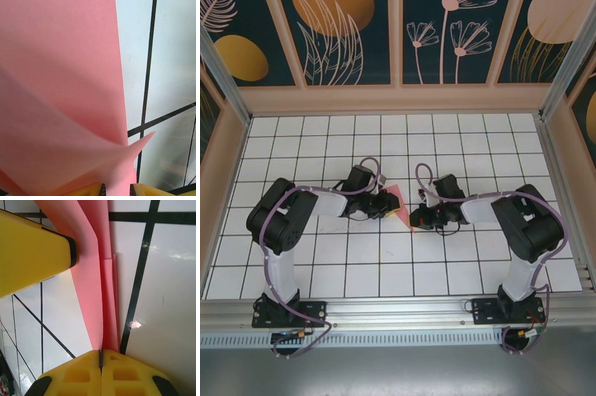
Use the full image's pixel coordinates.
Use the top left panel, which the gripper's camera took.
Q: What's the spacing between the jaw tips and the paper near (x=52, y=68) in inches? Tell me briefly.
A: The paper near (x=52, y=68) lies roughly 2.4 inches from the fingertips.
